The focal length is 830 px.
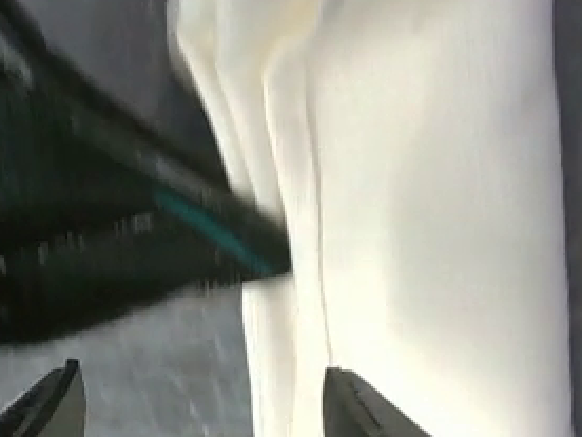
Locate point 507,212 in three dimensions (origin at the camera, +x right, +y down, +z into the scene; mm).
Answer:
(46, -1, 182)

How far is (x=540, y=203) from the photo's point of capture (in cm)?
18.1

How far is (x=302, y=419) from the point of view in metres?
0.222

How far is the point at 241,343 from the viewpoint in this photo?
24.3 cm

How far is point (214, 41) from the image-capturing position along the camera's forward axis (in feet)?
0.679

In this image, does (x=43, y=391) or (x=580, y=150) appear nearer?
(x=43, y=391)

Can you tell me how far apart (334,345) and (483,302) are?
4.2 centimetres

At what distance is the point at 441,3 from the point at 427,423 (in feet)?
0.312

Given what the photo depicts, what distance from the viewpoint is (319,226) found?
0.207 m

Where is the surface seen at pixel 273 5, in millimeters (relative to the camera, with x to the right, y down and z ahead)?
(-5, -50, 198)

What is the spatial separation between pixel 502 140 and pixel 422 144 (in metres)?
0.017

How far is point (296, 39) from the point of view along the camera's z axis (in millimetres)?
198

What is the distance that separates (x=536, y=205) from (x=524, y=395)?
42 mm

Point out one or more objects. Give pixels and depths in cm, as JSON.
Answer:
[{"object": "napkin", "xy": [429, 83], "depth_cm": 18.6}]

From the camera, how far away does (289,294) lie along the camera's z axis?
0.217 metres

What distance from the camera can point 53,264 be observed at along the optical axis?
0.628 feet

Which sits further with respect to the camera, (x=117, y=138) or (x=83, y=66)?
(x=83, y=66)

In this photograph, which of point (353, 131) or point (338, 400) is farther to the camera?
point (353, 131)
